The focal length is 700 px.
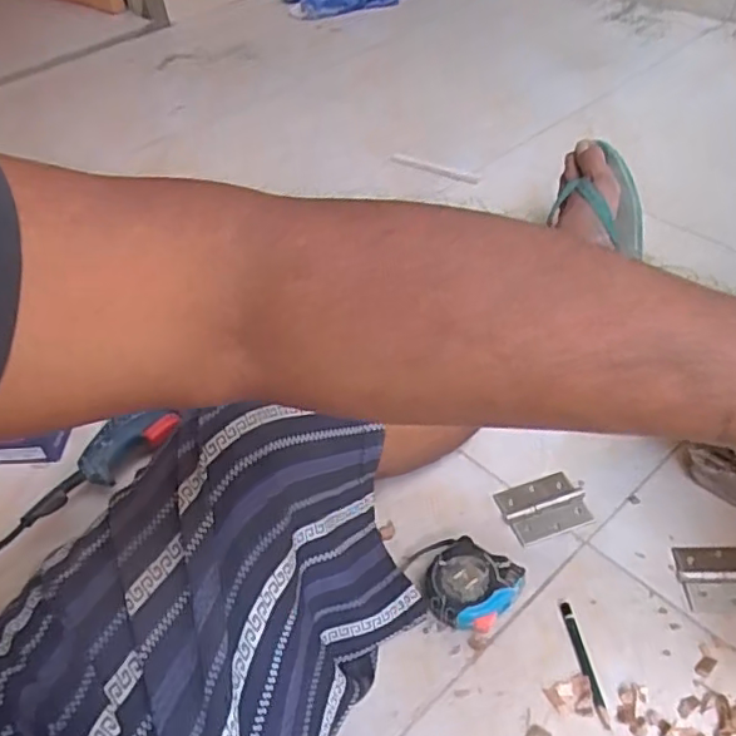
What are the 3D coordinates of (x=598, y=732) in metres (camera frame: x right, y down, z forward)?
(0.174, 0.275, 0.526)

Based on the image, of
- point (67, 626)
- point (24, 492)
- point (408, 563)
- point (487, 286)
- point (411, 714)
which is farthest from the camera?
point (24, 492)

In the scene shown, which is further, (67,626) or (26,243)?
(67,626)

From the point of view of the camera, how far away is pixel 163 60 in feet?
5.25

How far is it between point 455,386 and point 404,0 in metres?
1.62

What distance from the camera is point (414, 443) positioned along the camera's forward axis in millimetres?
620

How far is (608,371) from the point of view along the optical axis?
25.2 cm

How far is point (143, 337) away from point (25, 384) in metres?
0.04

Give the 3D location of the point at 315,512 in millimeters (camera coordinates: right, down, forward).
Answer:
(-40, 110, 529)

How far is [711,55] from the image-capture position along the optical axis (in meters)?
1.31

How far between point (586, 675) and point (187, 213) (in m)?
0.48

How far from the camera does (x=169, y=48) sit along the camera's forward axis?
5.182 feet

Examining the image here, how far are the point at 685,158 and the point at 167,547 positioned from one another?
103.3 centimetres

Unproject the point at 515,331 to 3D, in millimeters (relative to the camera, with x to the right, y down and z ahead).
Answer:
(53, -13, 252)

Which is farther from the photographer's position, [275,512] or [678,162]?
[678,162]

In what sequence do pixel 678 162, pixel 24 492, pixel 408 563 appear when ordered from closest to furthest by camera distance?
pixel 408 563
pixel 24 492
pixel 678 162

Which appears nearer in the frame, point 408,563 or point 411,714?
point 411,714

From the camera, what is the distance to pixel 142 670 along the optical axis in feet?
1.35

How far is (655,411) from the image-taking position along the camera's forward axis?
255 mm

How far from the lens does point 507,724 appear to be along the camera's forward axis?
0.53 meters

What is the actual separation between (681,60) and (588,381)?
4.288 feet

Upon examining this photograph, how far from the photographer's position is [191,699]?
39.9 cm

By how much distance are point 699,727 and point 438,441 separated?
29.4 centimetres
